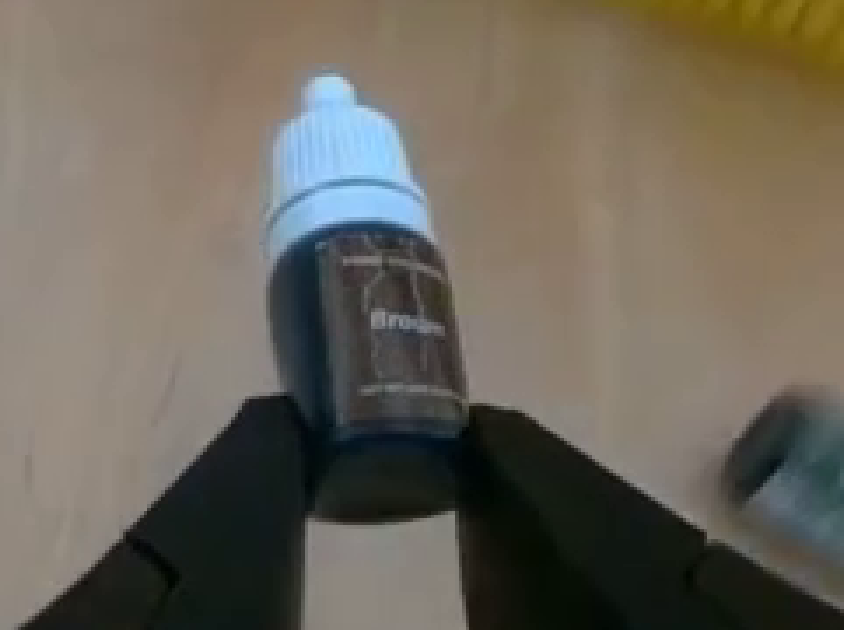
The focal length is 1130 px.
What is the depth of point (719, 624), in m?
0.063
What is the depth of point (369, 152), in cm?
11.5
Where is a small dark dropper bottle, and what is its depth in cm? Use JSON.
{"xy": [362, 309], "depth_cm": 10.2}
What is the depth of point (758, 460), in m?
0.166
